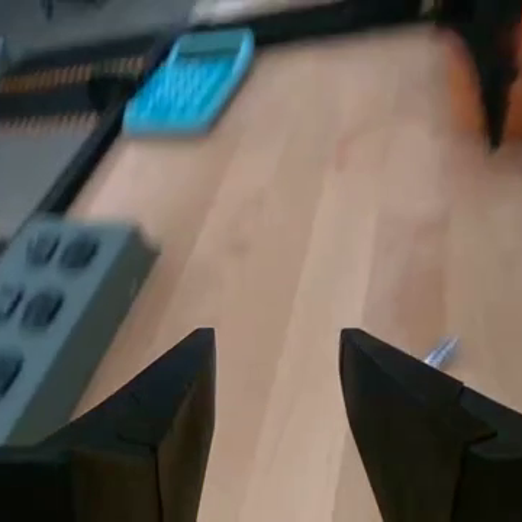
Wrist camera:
The horizontal and vertical correction to target the silver battery at (438, 353) is 96 millimetres right and 78 millimetres down.
The remaining forward travel before the fingers are even with the silver battery at (438, 353) is 131 millimetres.
